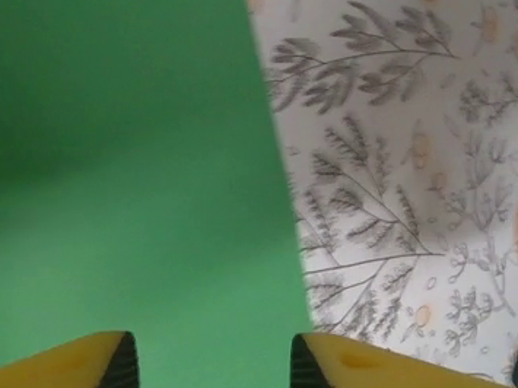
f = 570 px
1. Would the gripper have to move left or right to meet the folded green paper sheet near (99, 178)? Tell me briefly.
For the folded green paper sheet near (99, 178), it's left.
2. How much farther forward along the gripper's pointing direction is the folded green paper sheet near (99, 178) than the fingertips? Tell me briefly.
The folded green paper sheet near (99, 178): 5.3 cm.
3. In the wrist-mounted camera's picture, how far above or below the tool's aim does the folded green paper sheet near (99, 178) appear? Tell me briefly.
0.5 cm up.
